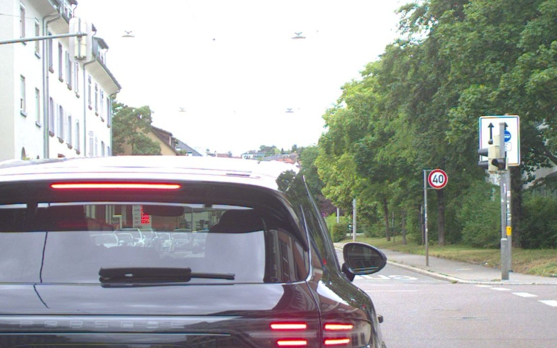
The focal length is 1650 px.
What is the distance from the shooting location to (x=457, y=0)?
2011 inches

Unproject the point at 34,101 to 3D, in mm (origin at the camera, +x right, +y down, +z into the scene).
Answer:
(-10260, -3017, 69797)

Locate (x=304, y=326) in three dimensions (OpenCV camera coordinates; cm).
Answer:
(8, 49, 530)

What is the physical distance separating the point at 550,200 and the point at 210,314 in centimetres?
5939

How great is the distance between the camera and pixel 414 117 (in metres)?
62.6

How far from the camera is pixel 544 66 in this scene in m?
41.8

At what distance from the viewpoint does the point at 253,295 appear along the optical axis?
5.28 meters

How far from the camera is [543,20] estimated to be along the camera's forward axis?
145ft

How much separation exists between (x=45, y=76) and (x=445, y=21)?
2545cm

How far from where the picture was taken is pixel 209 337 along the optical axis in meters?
5.34

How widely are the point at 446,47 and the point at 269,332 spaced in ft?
160

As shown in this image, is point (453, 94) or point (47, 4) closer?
point (453, 94)

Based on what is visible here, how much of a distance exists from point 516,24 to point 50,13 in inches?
1397

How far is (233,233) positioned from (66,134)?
74.9 metres

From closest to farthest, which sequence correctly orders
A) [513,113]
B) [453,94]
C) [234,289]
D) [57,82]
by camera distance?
[234,289], [513,113], [453,94], [57,82]

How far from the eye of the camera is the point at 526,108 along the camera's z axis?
143ft

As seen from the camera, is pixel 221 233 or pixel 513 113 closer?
pixel 221 233

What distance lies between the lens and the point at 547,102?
138 feet

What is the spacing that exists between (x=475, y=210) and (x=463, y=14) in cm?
2721

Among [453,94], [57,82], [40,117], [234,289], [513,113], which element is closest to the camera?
[234,289]

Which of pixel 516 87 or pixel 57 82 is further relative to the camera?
pixel 57 82

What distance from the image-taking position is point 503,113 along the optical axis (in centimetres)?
4336

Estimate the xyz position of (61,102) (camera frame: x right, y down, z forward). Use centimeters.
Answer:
(-1020, -335, 7801)
